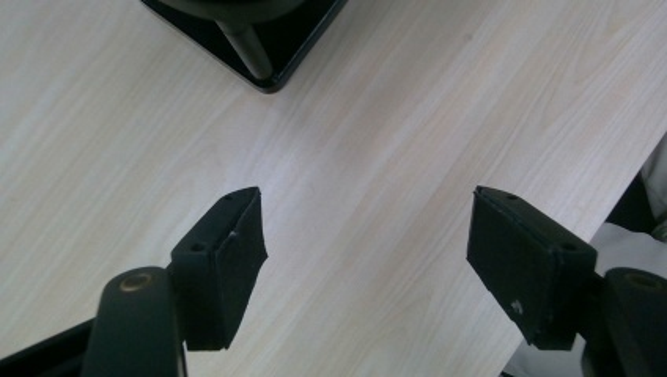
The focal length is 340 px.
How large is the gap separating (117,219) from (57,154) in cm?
6.4

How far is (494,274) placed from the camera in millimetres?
88

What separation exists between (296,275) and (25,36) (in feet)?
0.85

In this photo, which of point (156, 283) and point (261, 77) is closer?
point (156, 283)

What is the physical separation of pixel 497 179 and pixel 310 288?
152 millimetres

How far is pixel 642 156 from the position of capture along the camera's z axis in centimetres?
23.8

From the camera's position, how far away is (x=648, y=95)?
0.24 meters

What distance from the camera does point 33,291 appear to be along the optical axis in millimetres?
240

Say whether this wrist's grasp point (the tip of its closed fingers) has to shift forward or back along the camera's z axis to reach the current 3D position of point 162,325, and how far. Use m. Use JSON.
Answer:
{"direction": "back", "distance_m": 0.059}

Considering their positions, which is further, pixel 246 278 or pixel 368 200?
pixel 368 200

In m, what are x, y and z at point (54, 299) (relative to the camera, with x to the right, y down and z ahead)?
(-0.198, 0.078, 0.239)

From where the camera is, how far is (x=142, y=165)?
242mm

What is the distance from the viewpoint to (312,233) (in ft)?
0.79

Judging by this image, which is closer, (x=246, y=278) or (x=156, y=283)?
(x=156, y=283)

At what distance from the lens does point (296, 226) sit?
0.790ft

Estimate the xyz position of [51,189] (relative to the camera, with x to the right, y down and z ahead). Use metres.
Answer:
(-0.202, 0.000, 0.242)

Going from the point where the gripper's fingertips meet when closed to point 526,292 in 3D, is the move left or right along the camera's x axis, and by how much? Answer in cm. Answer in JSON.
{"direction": "right", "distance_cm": 3.3}

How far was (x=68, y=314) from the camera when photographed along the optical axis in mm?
239

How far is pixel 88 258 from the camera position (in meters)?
0.24

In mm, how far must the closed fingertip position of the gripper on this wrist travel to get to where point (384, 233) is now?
131

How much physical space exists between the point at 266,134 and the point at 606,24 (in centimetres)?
25.5

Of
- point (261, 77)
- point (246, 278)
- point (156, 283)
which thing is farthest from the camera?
point (261, 77)

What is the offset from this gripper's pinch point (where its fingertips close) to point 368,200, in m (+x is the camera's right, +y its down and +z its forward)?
(0.015, 0.001, 0.127)

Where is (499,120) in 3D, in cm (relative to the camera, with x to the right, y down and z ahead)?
(11.7, -4.9, 24.1)

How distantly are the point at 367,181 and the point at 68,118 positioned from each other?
0.22 m

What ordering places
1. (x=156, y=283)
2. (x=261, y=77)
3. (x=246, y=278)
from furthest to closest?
(x=261, y=77) > (x=246, y=278) > (x=156, y=283)

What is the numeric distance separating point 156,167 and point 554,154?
0.926ft
